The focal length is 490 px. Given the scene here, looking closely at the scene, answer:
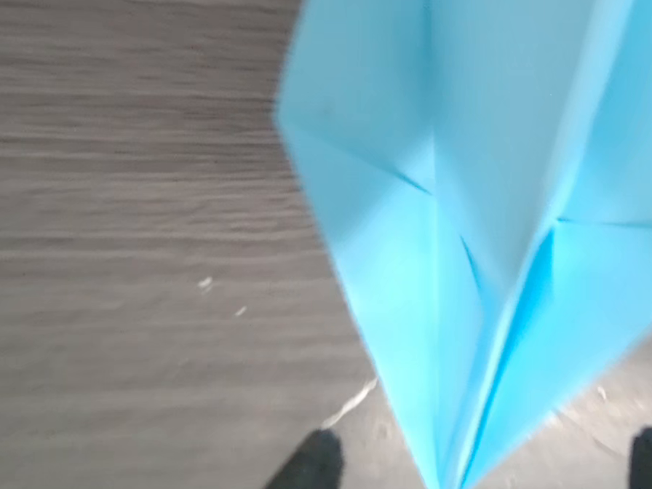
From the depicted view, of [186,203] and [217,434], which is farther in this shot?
[217,434]

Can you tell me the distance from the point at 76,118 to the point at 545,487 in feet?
0.593

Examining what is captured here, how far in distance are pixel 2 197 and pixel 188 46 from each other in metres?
0.066

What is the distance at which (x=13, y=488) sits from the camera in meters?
0.198

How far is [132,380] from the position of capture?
18.0cm

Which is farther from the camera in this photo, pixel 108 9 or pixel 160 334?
pixel 160 334

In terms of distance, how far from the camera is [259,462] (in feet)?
0.593

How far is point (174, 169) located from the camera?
158 millimetres

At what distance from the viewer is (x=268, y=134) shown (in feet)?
0.490

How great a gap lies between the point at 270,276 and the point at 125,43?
72 millimetres

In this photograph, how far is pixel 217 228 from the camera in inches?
6.31

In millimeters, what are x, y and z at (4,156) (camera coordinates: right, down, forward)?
(-83, -24, 166)

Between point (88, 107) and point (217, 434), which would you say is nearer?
point (88, 107)

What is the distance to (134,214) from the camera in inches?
6.46

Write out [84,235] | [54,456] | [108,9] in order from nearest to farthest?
[108,9] → [84,235] → [54,456]

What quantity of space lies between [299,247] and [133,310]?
5.2 cm

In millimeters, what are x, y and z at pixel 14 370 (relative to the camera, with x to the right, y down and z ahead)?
(-86, 33, 186)

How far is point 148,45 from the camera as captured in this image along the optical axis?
149 millimetres

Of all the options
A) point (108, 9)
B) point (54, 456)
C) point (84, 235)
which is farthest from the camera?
point (54, 456)

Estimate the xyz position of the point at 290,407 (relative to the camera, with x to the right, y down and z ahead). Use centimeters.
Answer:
(-0.8, 4.8, 17.3)

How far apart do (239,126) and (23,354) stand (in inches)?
3.63

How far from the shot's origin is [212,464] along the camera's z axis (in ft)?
0.604
